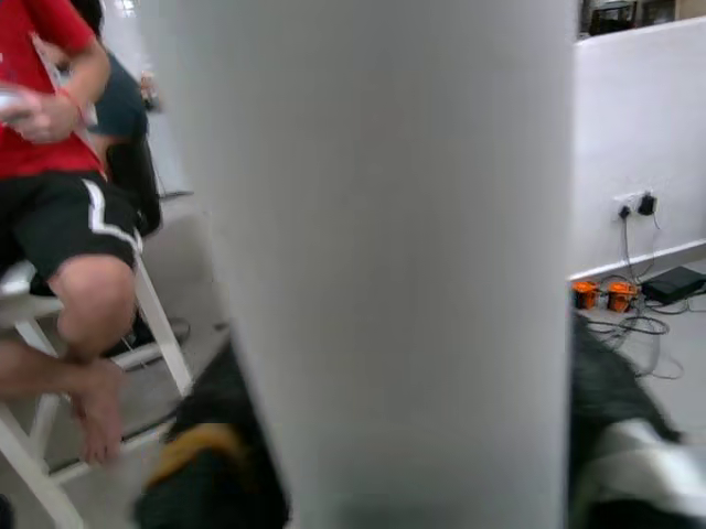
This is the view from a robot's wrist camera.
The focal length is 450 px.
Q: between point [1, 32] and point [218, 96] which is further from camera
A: Point [1, 32]
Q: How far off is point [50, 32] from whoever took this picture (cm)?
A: 88.3 centimeters
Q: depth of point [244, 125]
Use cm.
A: 8.3 centimeters
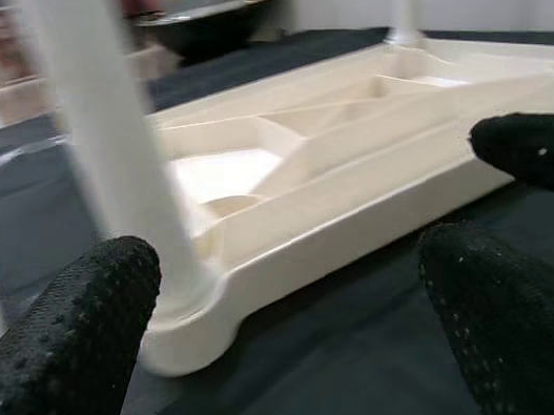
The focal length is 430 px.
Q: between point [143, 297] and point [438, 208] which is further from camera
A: Point [438, 208]
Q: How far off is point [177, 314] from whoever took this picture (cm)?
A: 20.0 centimeters
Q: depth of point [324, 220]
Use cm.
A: 23.2 centimeters
